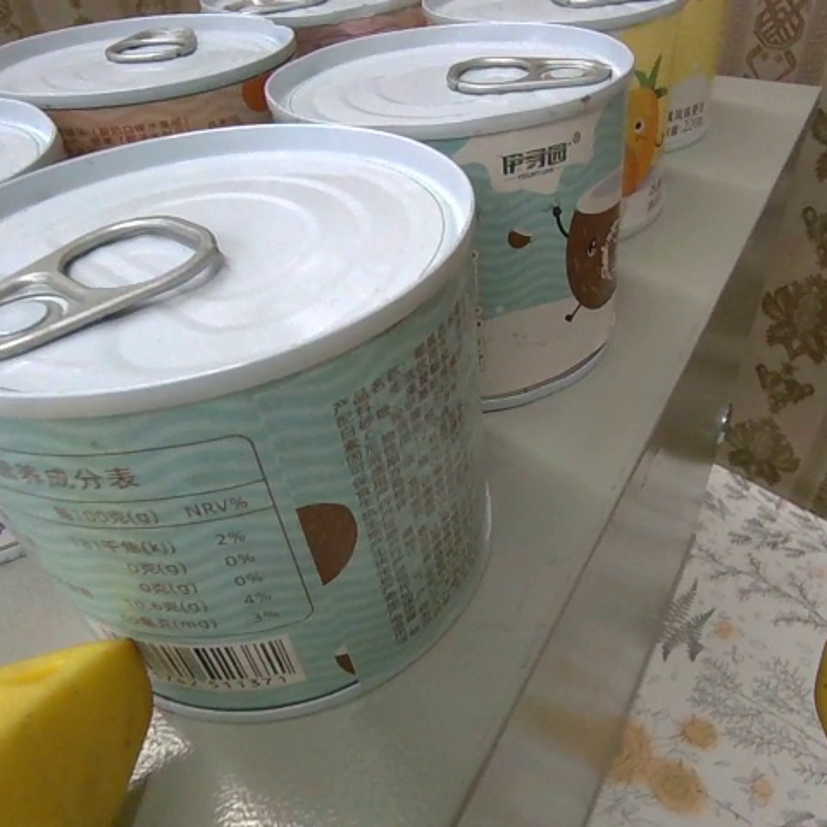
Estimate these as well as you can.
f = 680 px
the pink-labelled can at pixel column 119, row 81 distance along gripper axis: 93 mm.
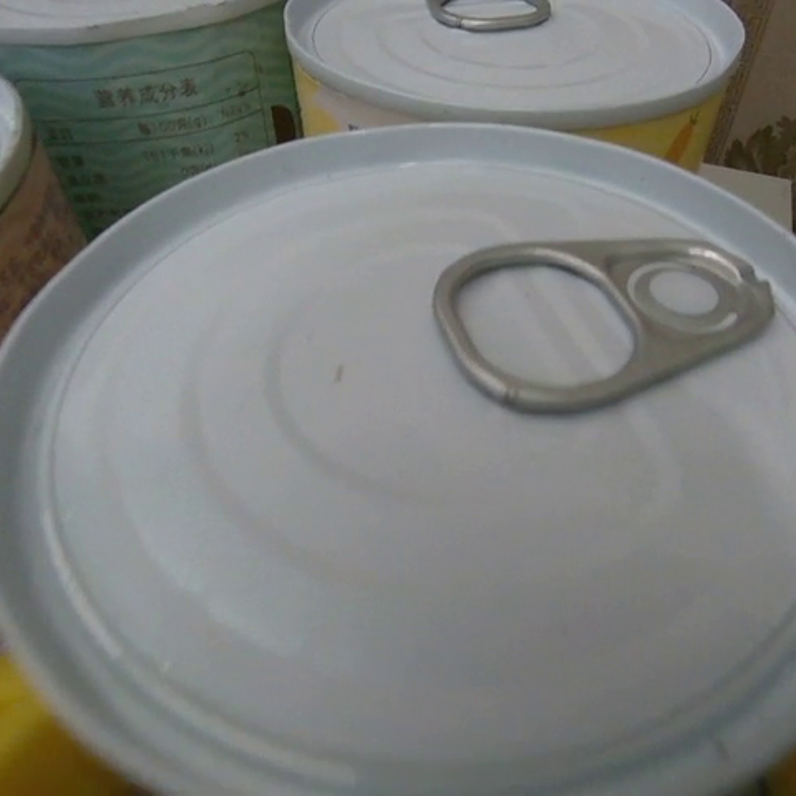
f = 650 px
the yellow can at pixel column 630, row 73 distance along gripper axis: 35 mm.
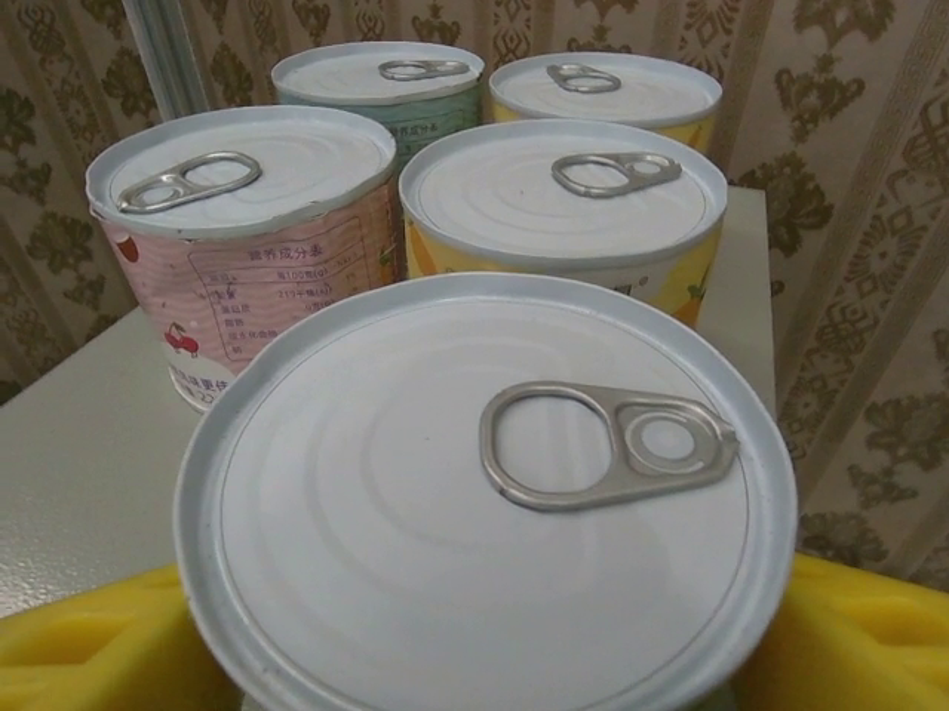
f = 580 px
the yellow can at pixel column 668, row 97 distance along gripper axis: 129 mm.
